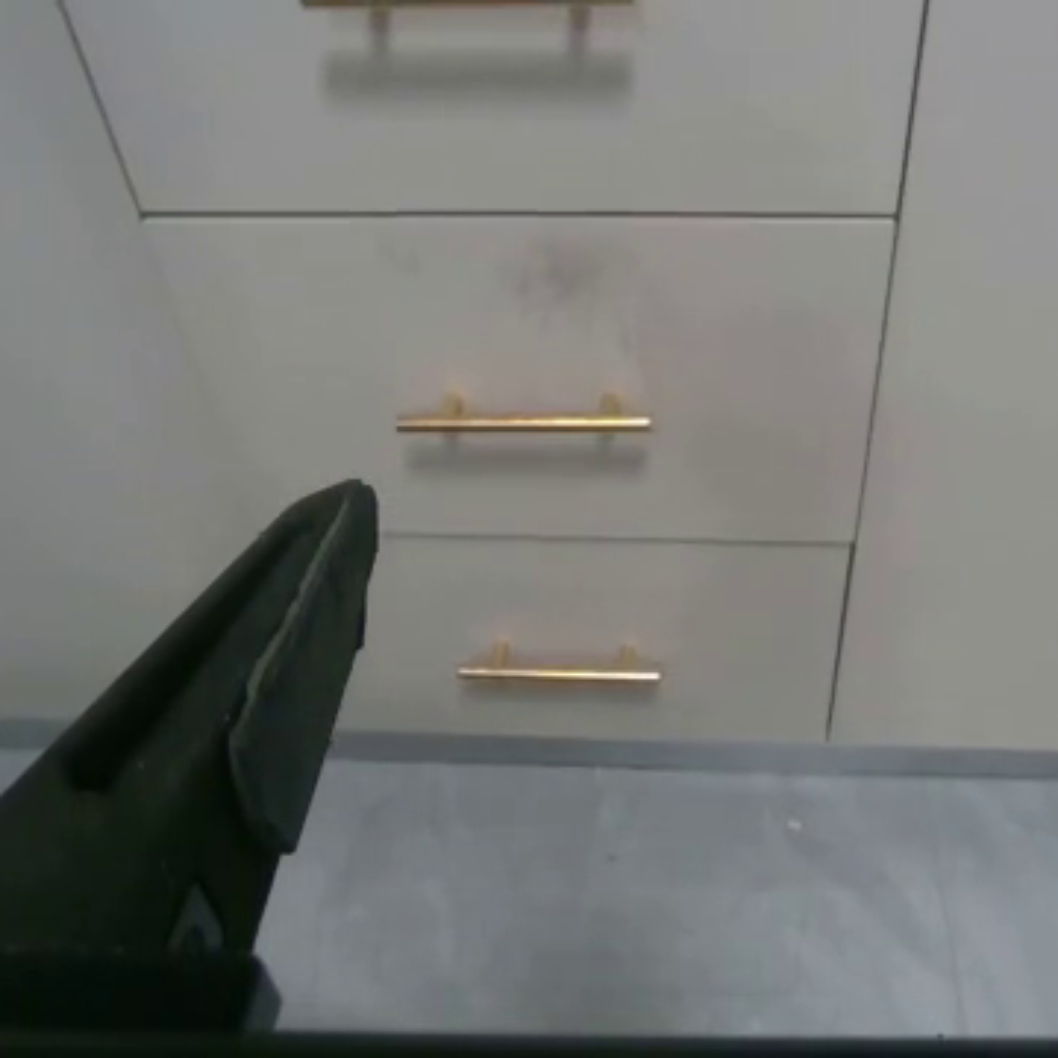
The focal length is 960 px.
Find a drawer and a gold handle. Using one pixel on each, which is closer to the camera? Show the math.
Drawer: pixel (709, 104), depth ≈ 47.6 cm
Gold handle: pixel (498, 671), depth ≈ 75.5 cm
Comparison: 47.6 < 75.5
Answer: drawer
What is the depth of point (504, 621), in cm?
74.2
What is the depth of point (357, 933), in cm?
74.1
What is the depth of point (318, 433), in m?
0.623
